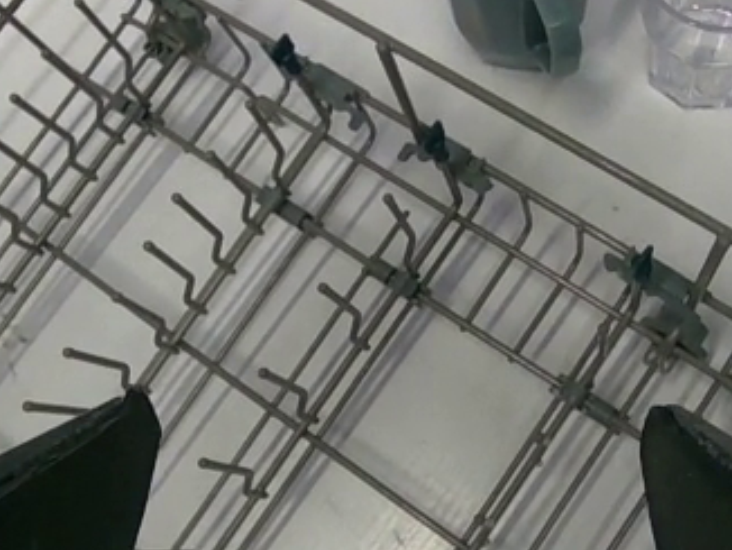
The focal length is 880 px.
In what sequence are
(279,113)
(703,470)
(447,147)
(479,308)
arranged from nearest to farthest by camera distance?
(703,470), (447,147), (479,308), (279,113)

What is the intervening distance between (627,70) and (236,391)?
280 millimetres

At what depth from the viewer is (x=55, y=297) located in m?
0.517

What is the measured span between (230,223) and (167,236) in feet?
0.125

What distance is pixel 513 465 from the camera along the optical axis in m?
0.426

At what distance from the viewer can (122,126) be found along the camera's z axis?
530mm

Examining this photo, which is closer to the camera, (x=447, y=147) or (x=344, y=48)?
(x=447, y=147)

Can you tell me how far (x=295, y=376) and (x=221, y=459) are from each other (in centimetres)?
5.8

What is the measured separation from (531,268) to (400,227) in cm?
7.5

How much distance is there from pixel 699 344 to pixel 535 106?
166 mm

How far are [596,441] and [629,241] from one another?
10.9cm

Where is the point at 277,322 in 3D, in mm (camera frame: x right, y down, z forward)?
(-47, 26, 482)

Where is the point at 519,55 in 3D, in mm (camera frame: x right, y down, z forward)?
(83, -118, 475)

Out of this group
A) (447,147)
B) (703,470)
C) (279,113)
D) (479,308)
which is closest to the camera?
(703,470)

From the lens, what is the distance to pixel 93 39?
575 millimetres

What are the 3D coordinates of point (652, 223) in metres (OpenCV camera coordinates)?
(0.152, -0.027, 0.459)

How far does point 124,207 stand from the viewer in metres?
0.527

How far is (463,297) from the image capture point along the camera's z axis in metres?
0.465

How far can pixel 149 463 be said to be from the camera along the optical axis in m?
0.153

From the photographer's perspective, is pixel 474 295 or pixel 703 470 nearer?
pixel 703 470

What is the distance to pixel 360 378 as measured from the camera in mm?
459

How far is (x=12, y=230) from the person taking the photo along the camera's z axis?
20.99 inches
